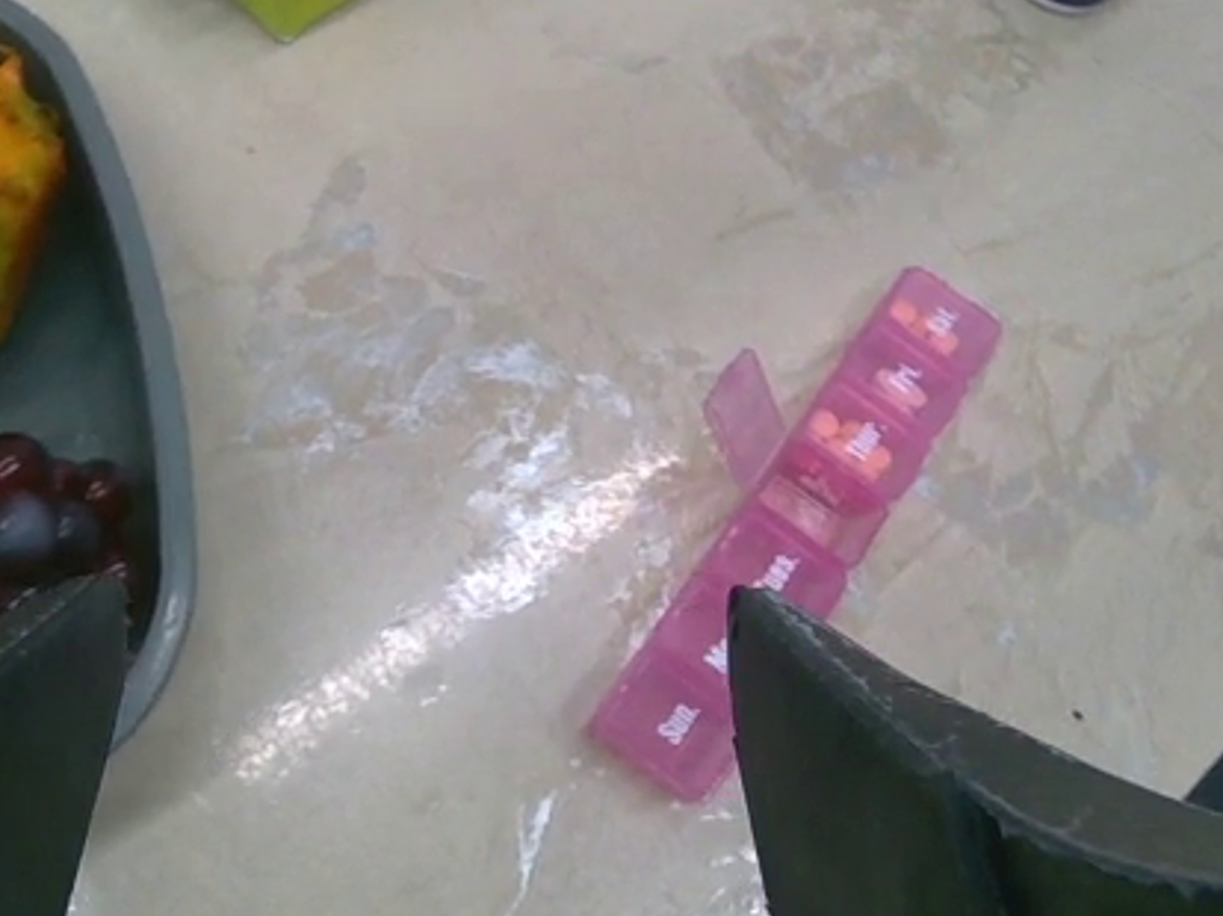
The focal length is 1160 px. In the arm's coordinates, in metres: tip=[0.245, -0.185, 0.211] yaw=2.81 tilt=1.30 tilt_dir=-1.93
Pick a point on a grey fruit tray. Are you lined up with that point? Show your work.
Grey fruit tray: pixel (84, 376)
Where the gripper would land if lowered straight down: (385, 817)
Offset right in the picture ≈ -0.100 m
Offset up in the picture ≈ 0.130 m
Picture right, in the arm's axes = (cos(yaw), sin(yaw)) = (cos(2.81), sin(2.81)) = (-0.946, 0.326)
Picture up, in the arm's axes = (-sin(yaw), cos(yaw)) = (-0.326, -0.946)
Move = offset right × picture right + offset up × picture up = -0.100 × (-0.946, 0.326) + 0.130 × (-0.326, -0.946) = (0.052, -0.156) m
Target = tip + move = (0.245, -0.185) + (0.052, -0.156) = (0.297, -0.341) m
Length of the move = √(0.052² + (-0.156)²) = 0.164 m
Lined up (within 0.02 m)? 0.164 ≥ 0.02, so no
